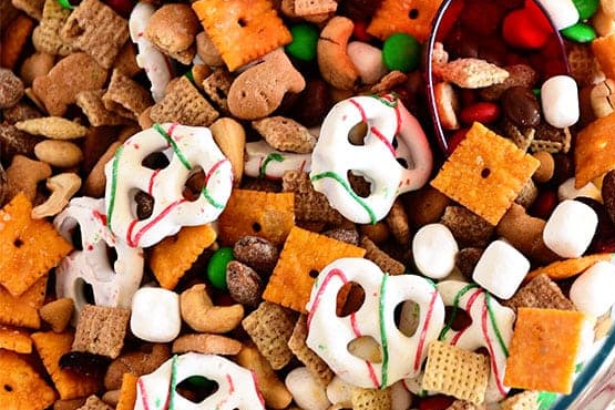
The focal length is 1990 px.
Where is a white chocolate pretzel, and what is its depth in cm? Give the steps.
Position in the image: (373, 323)
Edge pixels: (308, 309), (438, 334)
Size in pixels = sqrt((438 - 308)^2 + (334 - 309)^2) = 132 px
Real size: about 3.9 cm
Distance from the camera = focal length * real size / size in pixels = 1990 * 3.9 / 132 = 58.8 cm
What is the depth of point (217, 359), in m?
0.593
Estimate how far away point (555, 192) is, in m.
0.618
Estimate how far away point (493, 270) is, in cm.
58.9
